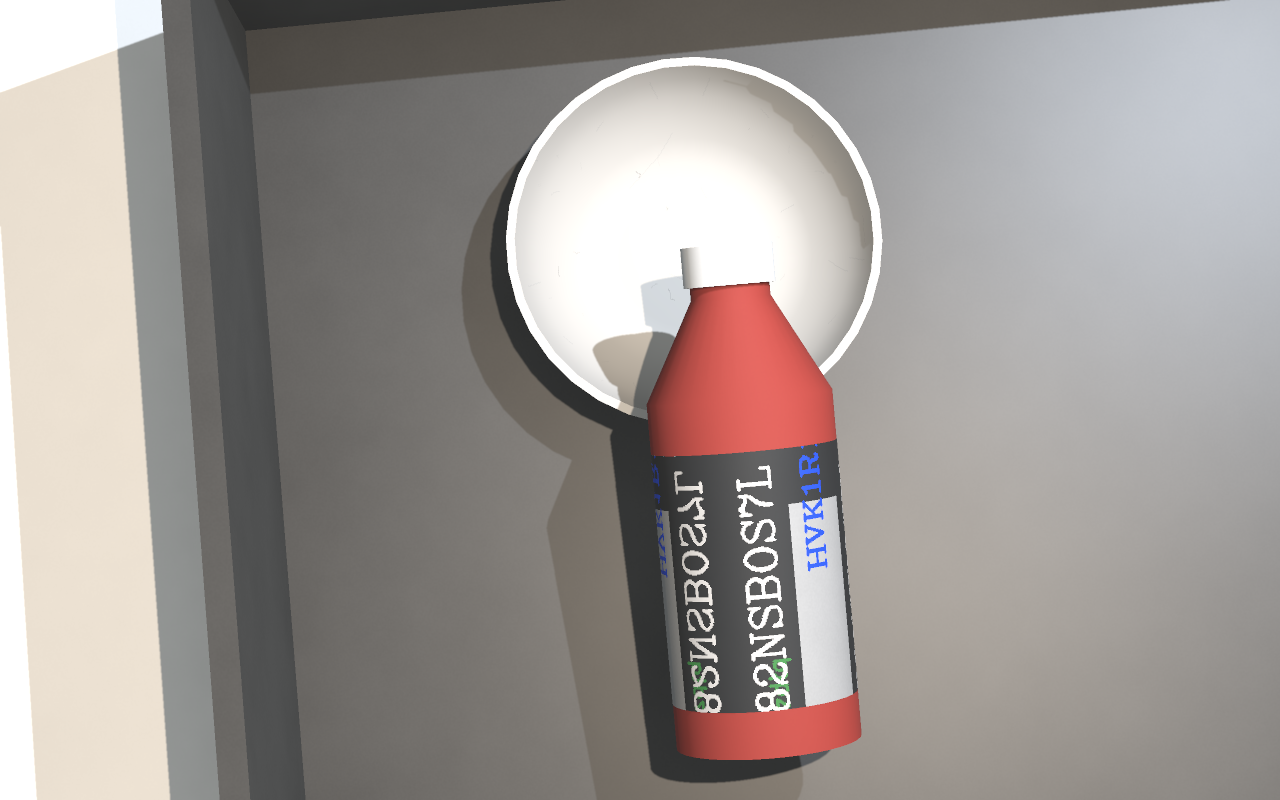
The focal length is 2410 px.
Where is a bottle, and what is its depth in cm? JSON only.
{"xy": [750, 523], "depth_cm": 75.6}
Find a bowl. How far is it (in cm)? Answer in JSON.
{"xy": [673, 191], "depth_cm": 85.7}
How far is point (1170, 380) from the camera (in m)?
0.852
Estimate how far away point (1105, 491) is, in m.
0.846
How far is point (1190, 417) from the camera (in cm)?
85.0
